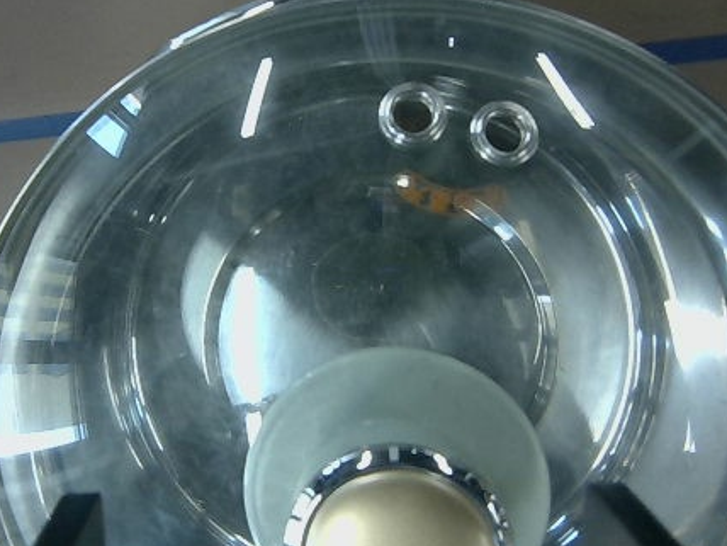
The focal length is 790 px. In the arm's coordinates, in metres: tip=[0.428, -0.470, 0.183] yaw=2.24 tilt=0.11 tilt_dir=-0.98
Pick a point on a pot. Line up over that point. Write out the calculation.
Pot: pixel (405, 259)
Going straight down, the gripper lands at: (338, 502)
Error right in the image ≈ 0.019 m
Error up in the image ≈ 0.029 m
Image right, in the arm's axes = (cos(yaw), sin(yaw)) = (cos(2.24), sin(2.24)) = (-0.620, 0.784)
Image up, in the arm's axes = (-sin(yaw), cos(yaw)) = (-0.784, -0.620)
Move = error right · image right + error up · image up = 0.019 · (-0.620, 0.784) + 0.029 · (-0.784, -0.620) = (-0.035, -0.003) m
Goal = tip + move = (0.428, -0.470) + (-0.035, -0.003) = (0.393, -0.473) m
Distance to move = √((-0.035)² + (-0.003)²) = 0.035 m
Lined up before moving (within 0.02 m)? 0.035 ≥ 0.02, so no
